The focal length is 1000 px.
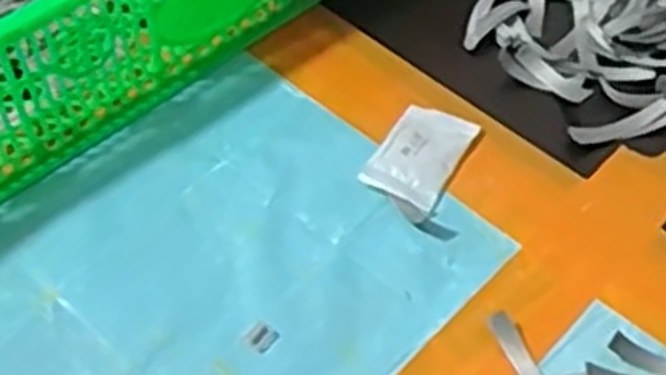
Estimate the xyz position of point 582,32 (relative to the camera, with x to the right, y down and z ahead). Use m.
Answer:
(0.140, -0.087, 0.571)

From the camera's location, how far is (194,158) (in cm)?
52.0

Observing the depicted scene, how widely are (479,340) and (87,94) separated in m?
0.24

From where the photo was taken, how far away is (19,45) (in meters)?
0.46

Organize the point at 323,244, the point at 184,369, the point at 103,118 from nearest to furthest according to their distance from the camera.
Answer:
the point at 184,369, the point at 323,244, the point at 103,118

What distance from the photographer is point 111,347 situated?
1.476ft

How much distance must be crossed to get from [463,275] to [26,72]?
0.23m

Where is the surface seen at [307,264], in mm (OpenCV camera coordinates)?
(-12, 37, 479)

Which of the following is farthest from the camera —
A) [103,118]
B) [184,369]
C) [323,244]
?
[103,118]

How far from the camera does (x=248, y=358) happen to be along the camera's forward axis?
1.460 feet

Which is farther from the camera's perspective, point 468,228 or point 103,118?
point 103,118

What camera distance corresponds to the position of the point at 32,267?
1.561 ft

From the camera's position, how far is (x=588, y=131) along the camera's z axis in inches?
20.80

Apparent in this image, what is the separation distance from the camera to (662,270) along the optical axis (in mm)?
479

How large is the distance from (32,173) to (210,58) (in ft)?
0.40

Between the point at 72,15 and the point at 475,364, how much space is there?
0.25 m

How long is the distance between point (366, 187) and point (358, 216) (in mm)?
16

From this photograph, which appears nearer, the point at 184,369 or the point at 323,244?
the point at 184,369

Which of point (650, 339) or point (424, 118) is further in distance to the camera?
point (424, 118)

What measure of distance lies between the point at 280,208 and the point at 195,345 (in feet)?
0.29

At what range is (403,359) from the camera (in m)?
0.44

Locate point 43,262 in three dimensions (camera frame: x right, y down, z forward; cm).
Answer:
(-14.0, 3.6, 47.8)

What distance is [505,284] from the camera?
1.538 ft
